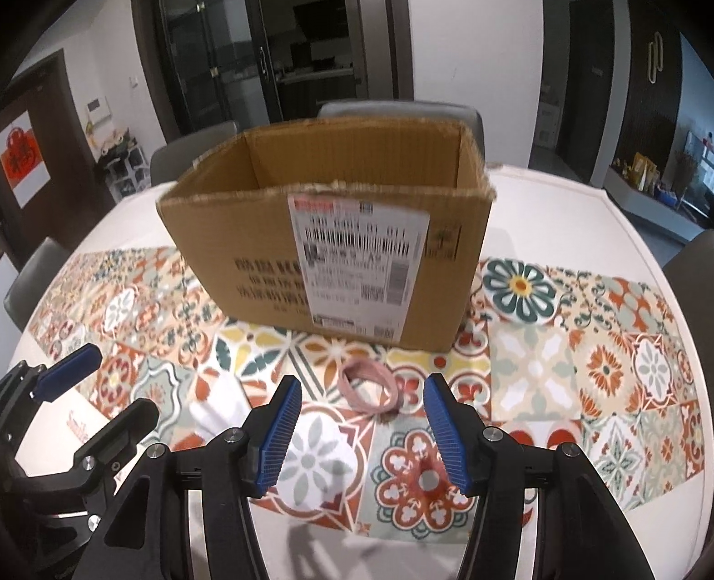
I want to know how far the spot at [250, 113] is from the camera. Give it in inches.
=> 94.3 in
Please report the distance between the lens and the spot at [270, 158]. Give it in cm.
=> 27.0 cm
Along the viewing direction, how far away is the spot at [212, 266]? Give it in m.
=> 0.203 m
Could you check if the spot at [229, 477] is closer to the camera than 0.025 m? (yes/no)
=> No
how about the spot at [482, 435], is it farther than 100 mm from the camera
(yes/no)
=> No
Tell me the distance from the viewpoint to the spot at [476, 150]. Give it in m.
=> 0.155 m
